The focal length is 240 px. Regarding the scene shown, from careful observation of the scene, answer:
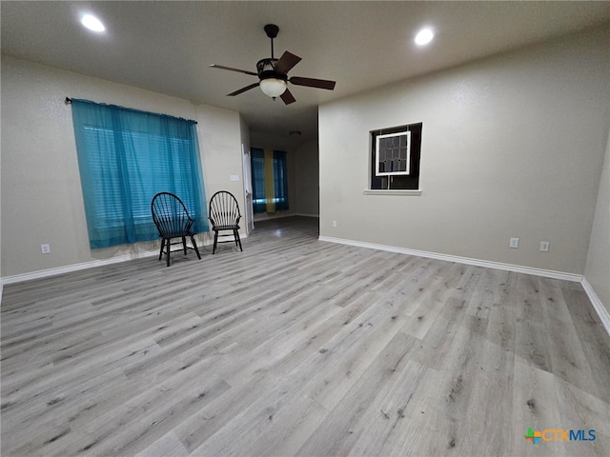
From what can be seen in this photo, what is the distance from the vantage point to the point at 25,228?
289 cm

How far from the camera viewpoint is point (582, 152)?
249 cm

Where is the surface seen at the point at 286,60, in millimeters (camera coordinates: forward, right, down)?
(2113, -161, -1456)

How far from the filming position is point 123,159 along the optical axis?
3.46m

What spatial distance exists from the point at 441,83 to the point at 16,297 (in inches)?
213

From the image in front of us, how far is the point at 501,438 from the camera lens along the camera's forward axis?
3.37ft

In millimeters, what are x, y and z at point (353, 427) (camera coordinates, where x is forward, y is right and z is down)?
(1088, 214, 885)

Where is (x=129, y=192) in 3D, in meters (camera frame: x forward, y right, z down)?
(3.54, -2.55, -0.52)

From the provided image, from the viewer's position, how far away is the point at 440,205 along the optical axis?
3.40m

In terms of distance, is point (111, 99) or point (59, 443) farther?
point (111, 99)

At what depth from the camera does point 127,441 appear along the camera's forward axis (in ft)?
3.39

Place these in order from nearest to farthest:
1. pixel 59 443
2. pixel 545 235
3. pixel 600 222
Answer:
pixel 59 443
pixel 600 222
pixel 545 235

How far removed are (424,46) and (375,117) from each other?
1259mm

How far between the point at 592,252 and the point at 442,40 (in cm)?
259

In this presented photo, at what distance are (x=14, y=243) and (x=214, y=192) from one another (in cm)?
255

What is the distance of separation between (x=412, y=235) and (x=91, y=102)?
187 inches

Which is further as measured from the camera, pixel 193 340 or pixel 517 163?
pixel 517 163

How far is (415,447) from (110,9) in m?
3.58

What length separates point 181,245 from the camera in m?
4.27

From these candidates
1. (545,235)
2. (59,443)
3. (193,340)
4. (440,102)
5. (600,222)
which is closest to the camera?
(59,443)

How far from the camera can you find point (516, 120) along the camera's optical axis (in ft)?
9.14

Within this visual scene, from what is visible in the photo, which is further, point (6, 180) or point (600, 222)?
point (6, 180)

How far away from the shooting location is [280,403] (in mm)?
1215
